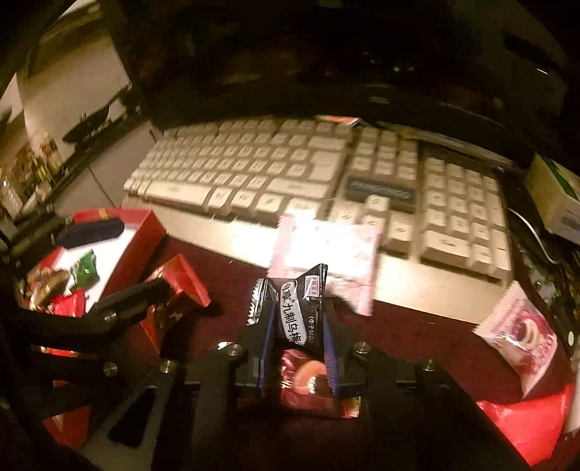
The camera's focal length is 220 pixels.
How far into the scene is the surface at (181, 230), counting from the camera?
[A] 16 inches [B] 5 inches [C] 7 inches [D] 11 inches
C
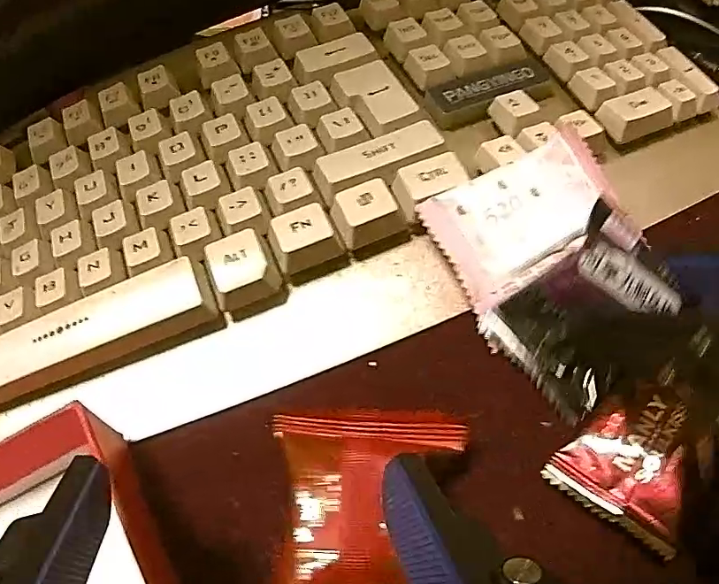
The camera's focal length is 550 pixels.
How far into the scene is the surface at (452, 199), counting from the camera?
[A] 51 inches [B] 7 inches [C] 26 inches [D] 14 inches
B
